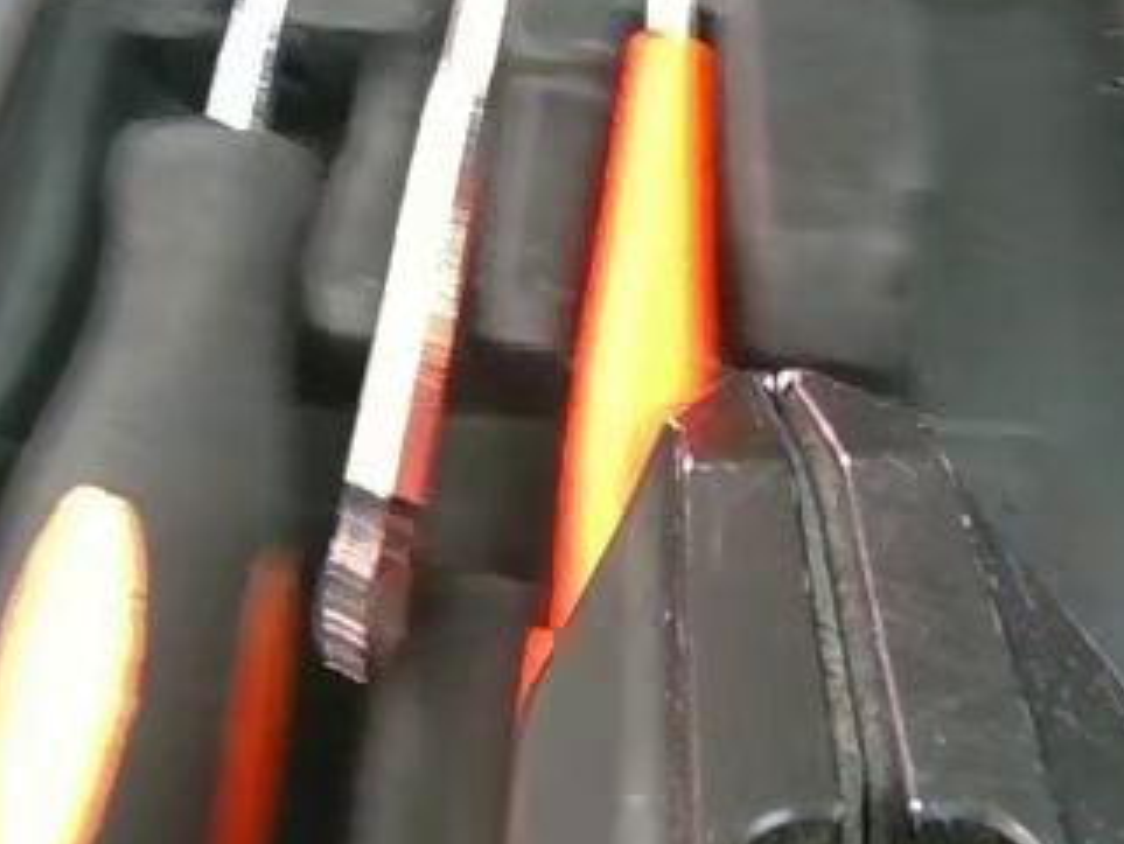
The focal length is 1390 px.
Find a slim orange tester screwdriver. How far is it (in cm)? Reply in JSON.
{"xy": [639, 295], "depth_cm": 11.8}
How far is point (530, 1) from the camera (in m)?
0.14
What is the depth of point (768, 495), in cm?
7.2
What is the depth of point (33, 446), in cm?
11.2
